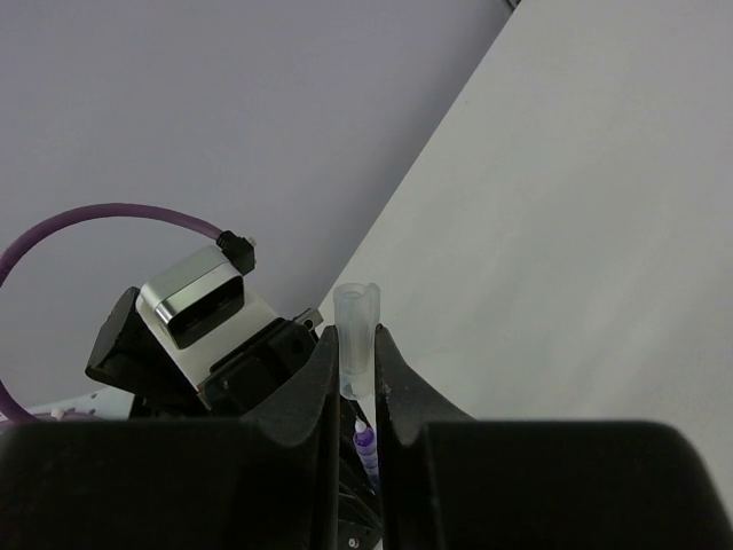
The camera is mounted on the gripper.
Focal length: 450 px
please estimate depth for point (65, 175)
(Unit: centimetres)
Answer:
About 57.8 centimetres
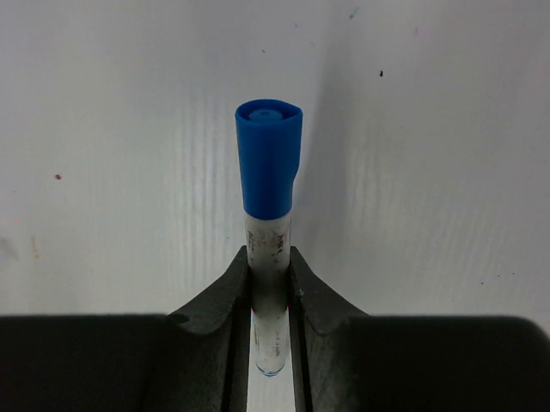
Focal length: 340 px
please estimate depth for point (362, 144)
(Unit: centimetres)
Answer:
About 14.7 centimetres
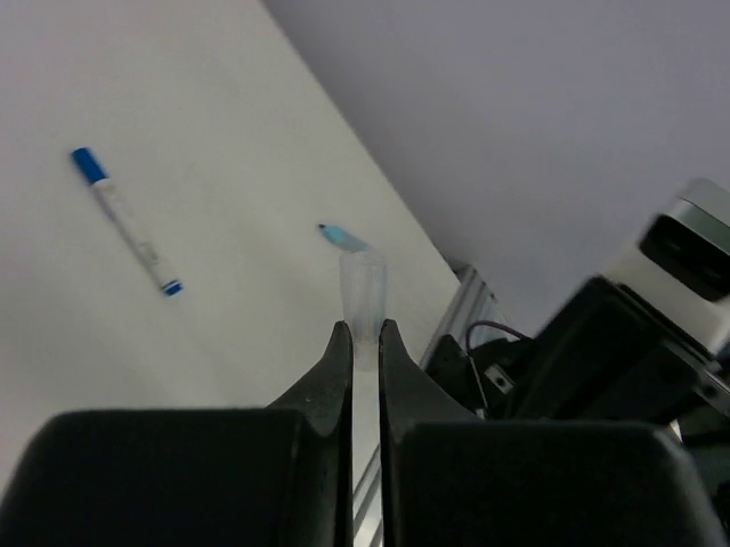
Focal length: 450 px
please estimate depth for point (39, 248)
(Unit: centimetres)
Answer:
About 33.1 centimetres
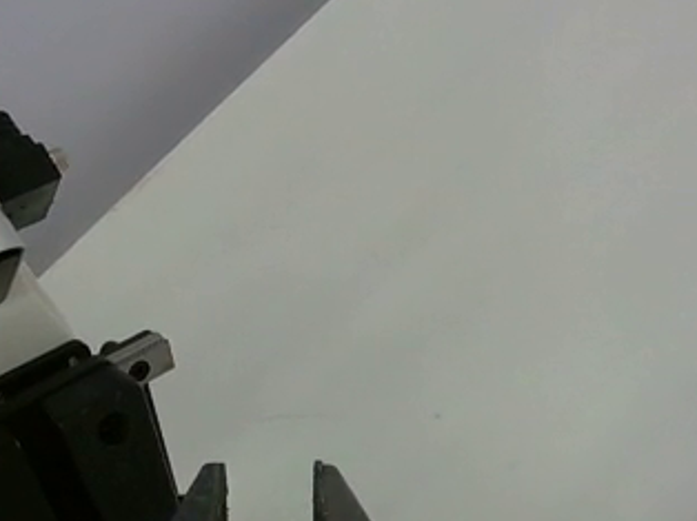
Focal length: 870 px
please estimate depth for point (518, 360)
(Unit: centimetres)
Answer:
About 49.1 centimetres
